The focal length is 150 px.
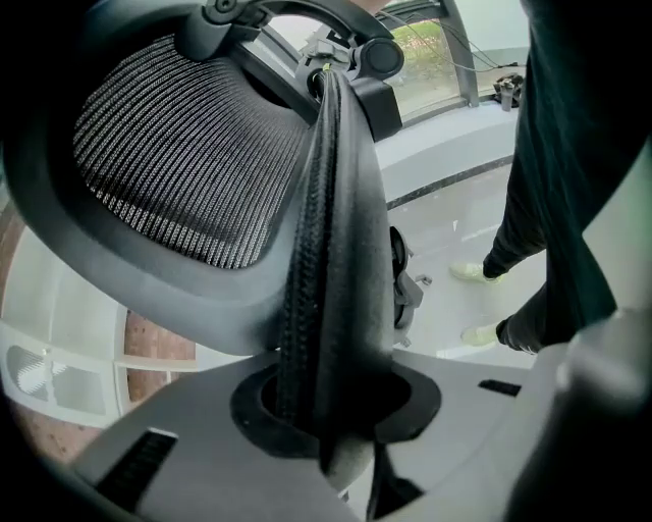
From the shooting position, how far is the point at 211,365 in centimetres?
59.8
